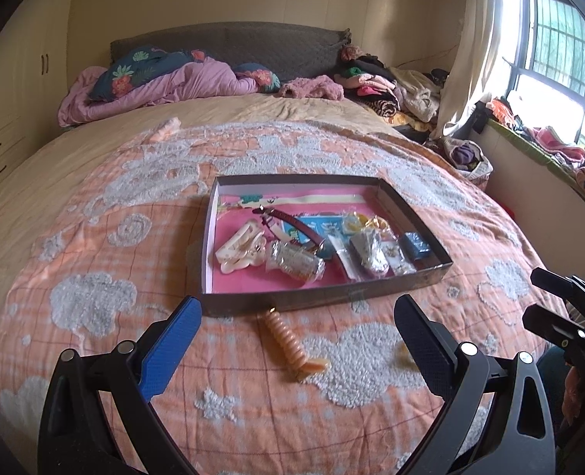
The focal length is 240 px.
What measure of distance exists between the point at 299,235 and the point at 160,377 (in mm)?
269

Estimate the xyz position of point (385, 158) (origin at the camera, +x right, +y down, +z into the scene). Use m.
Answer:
(0.264, -0.222, 0.614)

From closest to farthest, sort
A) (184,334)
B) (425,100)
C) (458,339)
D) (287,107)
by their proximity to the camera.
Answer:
(184,334)
(458,339)
(287,107)
(425,100)

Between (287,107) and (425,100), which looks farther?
(425,100)

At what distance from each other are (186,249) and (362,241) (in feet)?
0.734

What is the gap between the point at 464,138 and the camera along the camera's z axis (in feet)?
4.768

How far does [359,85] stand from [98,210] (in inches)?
66.91

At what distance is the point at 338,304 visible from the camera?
0.820ft

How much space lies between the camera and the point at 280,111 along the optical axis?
3.105 feet

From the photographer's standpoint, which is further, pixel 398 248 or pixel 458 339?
pixel 398 248

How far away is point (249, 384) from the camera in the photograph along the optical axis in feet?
0.587

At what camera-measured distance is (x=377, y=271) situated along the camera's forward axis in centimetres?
25.7

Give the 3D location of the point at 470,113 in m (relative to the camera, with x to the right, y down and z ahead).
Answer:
(1.401, -0.967, 1.290)

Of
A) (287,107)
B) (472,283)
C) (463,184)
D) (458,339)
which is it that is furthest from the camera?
(287,107)

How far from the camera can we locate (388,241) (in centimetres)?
31.5

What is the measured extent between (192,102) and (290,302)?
4.200 ft

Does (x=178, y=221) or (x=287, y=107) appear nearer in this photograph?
(x=178, y=221)

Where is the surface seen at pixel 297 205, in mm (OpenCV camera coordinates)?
(9, -51, 379)

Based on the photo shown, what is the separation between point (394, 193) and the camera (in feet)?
1.274

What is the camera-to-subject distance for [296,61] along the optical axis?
158.0 centimetres

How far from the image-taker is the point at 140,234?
0.966 ft

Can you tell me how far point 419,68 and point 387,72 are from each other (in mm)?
533

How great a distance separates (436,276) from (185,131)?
2.515 ft
